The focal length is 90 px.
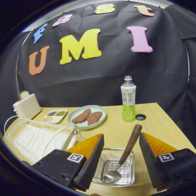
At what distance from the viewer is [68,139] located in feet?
0.691

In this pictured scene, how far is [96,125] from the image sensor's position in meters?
0.346

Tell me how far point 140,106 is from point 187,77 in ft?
1.726

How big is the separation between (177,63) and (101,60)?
0.574m

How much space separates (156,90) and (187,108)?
1.197 ft

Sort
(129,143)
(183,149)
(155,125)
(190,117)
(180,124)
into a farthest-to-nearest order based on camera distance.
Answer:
(180,124), (190,117), (155,125), (129,143), (183,149)

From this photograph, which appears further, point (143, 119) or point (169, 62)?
point (169, 62)

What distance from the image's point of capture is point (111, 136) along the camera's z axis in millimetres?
281

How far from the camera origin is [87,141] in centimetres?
11.8

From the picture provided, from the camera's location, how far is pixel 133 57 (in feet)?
1.603

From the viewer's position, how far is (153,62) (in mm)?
464

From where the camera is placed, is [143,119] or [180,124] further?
[180,124]

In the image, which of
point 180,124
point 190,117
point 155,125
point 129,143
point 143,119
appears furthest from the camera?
point 180,124

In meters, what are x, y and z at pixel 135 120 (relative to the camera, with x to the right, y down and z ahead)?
(0.159, 0.113, 0.346)

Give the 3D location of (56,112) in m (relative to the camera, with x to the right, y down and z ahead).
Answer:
(-0.296, 0.107, 0.546)

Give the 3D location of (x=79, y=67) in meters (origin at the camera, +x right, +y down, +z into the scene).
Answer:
(-0.147, -0.251, 0.591)

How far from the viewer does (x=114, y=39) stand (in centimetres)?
47.0

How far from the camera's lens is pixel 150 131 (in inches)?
9.91

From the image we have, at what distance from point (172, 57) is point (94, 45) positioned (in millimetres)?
580

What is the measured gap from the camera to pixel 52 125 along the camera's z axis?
29.0cm

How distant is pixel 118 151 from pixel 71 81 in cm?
59.4

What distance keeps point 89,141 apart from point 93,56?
0.586 meters

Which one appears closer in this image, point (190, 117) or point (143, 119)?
point (143, 119)
